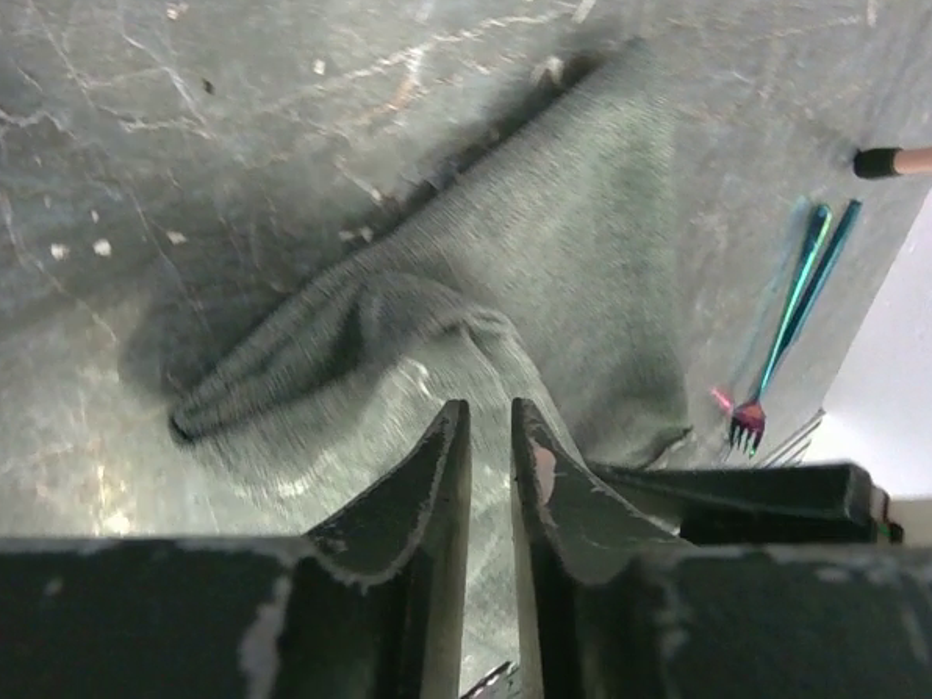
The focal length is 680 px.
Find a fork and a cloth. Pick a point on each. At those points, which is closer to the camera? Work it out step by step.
Fork: pixel (801, 301), depth ≈ 47.9 cm
Cloth: pixel (566, 238), depth ≈ 21.4 cm
Compare the depths: 21.4 < 47.9
Closer: cloth
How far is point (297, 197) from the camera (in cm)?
15.0
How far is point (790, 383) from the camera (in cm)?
58.3
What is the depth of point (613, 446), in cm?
32.4
